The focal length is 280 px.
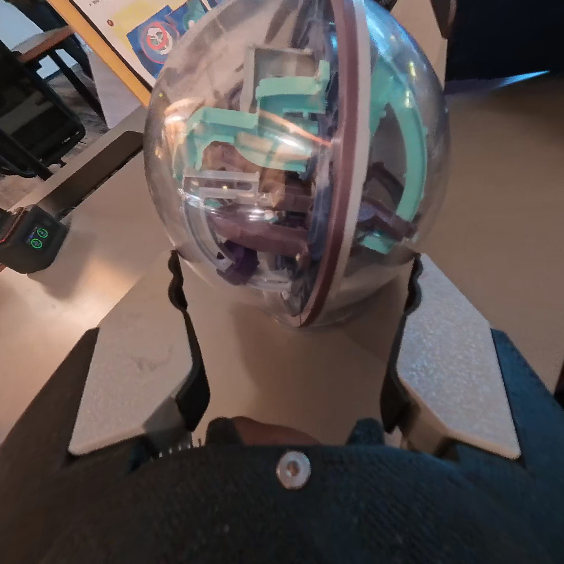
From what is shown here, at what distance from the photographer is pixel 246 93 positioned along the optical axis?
0.091 m

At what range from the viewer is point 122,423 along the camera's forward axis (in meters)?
0.064

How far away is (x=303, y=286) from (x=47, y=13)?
4037mm

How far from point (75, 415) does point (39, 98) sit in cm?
235.9

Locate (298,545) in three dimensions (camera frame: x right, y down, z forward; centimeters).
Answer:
(0.3, 3.9, 4.3)

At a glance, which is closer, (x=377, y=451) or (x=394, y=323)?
(x=377, y=451)

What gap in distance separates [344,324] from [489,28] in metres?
0.291

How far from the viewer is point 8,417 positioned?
0.272m

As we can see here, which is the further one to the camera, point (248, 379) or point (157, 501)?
point (248, 379)

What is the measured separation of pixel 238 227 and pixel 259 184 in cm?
1.6

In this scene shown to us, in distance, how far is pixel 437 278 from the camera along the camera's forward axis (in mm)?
102

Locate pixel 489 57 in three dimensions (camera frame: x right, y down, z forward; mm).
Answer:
(198, -213, 249)

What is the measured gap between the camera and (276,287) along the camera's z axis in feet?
0.359

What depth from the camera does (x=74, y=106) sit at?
3602 millimetres

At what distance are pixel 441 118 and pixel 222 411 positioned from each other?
0.693 feet

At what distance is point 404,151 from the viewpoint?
0.309 ft

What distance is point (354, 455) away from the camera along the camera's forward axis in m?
0.052

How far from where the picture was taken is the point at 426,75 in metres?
0.096

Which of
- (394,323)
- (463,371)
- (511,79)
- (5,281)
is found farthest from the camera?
(5,281)

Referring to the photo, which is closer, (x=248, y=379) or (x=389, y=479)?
(x=389, y=479)

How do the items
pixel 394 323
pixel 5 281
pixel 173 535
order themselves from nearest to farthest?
pixel 173 535 < pixel 394 323 < pixel 5 281

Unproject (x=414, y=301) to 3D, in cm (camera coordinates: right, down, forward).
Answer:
(4.7, 0.7, 9.6)

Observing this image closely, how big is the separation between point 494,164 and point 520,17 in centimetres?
12.5
